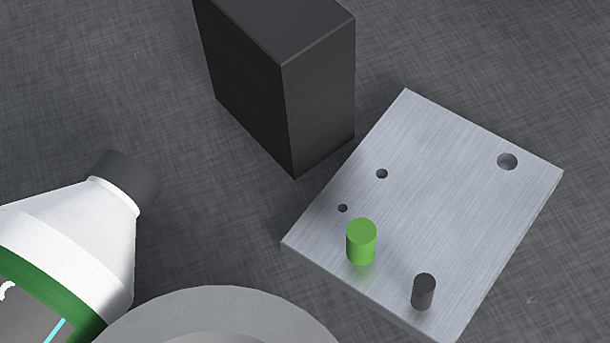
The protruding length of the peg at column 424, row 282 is 1.9 cm.
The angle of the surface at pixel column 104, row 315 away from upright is 10 deg.
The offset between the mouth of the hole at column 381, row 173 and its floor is 0.7 cm.
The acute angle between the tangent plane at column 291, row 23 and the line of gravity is 90 deg.
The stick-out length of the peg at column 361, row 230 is 2.0 cm.
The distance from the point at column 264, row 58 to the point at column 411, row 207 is 9.6 cm.
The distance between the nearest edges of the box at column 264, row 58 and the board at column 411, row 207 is 0.7 cm.
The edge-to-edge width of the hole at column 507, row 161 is 0.9 cm.
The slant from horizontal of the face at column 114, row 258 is 66 deg.
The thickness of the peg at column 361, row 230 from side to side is 1.2 cm.
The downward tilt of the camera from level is 58 deg.
